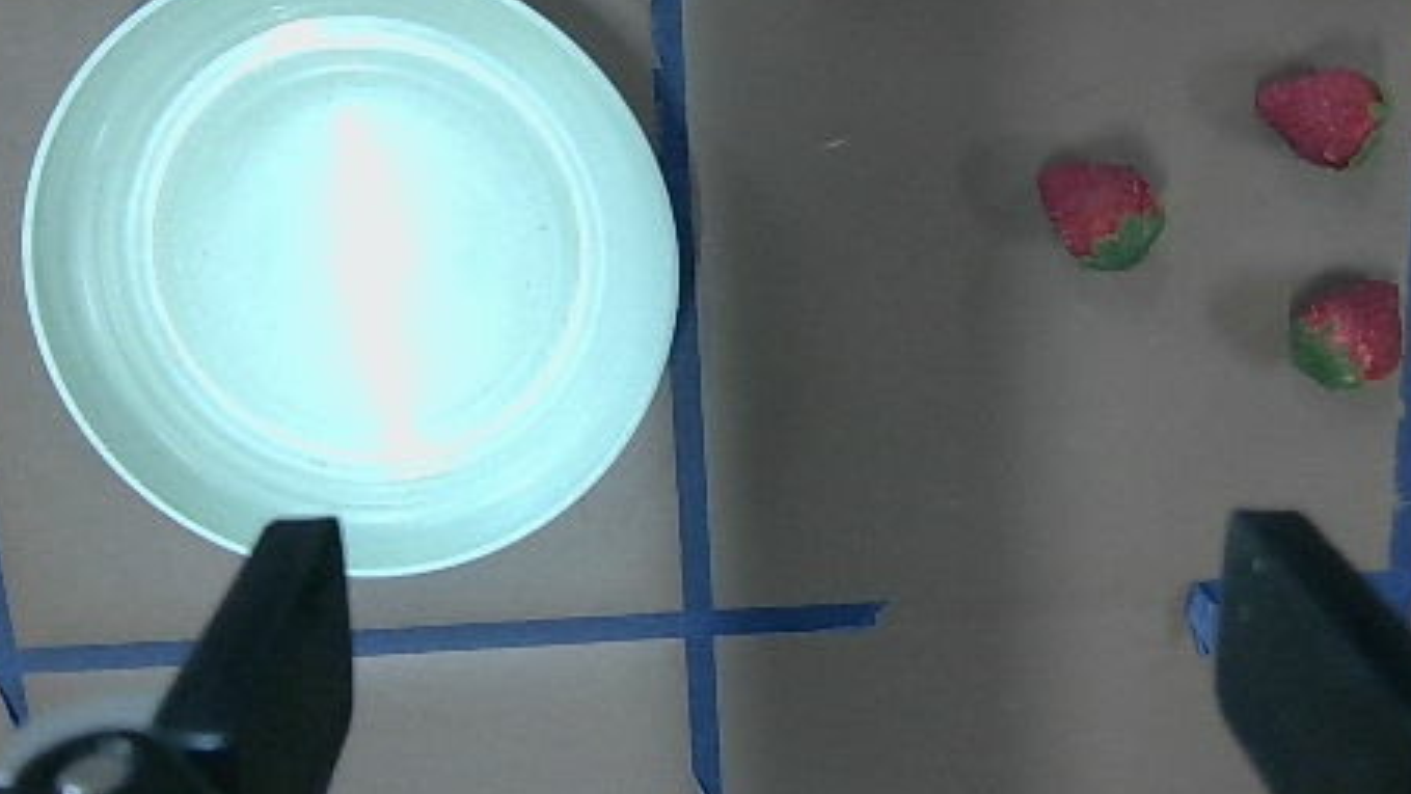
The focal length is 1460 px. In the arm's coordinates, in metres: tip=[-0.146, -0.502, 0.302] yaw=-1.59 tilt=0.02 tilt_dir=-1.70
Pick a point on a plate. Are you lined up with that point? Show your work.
Plate: at (350, 250)
Going straight down, the gripper lands at: (714, 123)
Gap right in the image ≈ -0.115 m
Gap up in the image ≈ -0.037 m
Image right, in the arm's axes = (cos(yaw), sin(yaw)) = (cos(-1.59), sin(-1.59)) = (-0.019, -1.000)
Image up, in the arm's axes = (-sin(yaw), cos(yaw)) = (1.000, -0.019)
Move = gap right × image right + gap up × image up = -0.115 × (-0.019, -1.000) + (-0.037) × (1.000, -0.019) = (-0.035, 0.116) m
Target = tip + move = (-0.146, -0.502) + (-0.035, 0.116) = (-0.181, -0.386) m
Distance to move = √((-0.035)² + 0.116²) = 0.121 m
Lined up (within 0.02 m)? 0.121 ≥ 0.02, so no
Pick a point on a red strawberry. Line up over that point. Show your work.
Red strawberry: at (1104, 207)
Going straight down, the gripper lands at: (714, 123)
Gap right in the image ≈ 0.116 m
Gap up in the image ≈ -0.025 m
Image right, in the arm's axes = (cos(yaw), sin(yaw)) = (cos(-1.59), sin(-1.59)) = (-0.019, -1.000)
Image up, in the arm's axes = (-sin(yaw), cos(yaw)) = (1.000, -0.019)
Move = gap right × image right + gap up × image up = 0.116 × (-0.019, -1.000) + (-0.025) × (1.000, -0.019) = (-0.027, -0.116) m
Target = tip + move = (-0.146, -0.502) + (-0.027, -0.116) = (-0.173, -0.618) m
Distance to move = √((-0.027)² + (-0.116)²) = 0.119 m
Lined up to begin with (within 0.02 m)? 0.119 ≥ 0.02, so no
